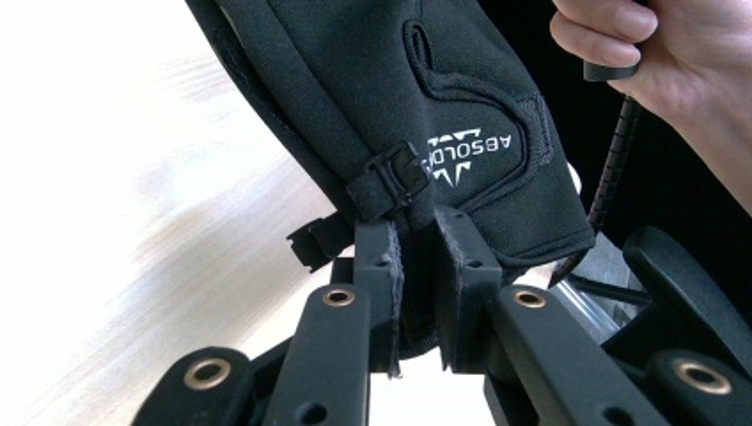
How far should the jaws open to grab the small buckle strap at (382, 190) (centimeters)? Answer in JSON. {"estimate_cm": 1.9}
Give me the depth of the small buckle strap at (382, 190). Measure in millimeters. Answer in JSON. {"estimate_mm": 96}
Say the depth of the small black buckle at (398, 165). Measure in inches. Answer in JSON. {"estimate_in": 3.8}
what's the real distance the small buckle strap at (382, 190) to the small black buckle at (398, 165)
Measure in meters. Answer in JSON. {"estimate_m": 0.007}
